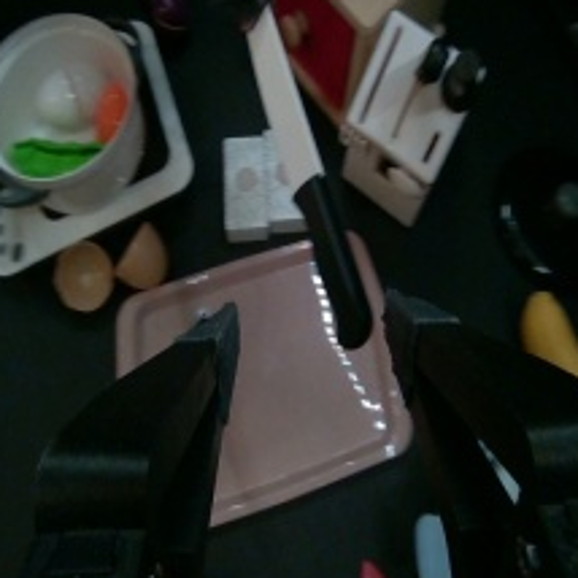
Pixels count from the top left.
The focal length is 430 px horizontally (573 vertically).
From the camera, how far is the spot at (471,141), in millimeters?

438

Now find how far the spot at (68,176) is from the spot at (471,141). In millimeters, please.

383

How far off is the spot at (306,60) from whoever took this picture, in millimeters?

432

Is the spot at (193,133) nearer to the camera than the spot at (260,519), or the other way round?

spot at (260,519)

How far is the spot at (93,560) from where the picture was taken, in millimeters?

69

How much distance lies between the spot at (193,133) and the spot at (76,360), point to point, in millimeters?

195

